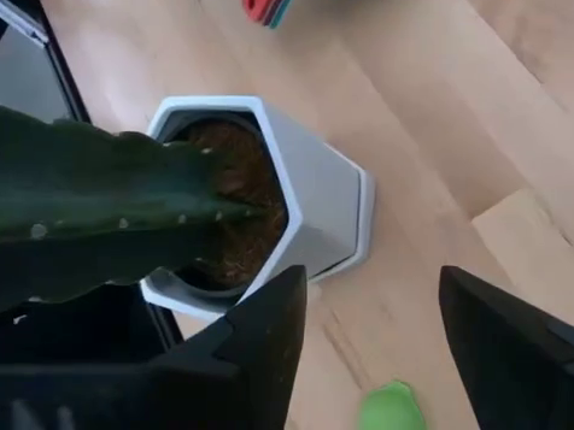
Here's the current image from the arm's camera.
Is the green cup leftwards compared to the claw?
no
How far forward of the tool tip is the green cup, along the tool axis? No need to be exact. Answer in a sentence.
The green cup is 13 cm ahead.
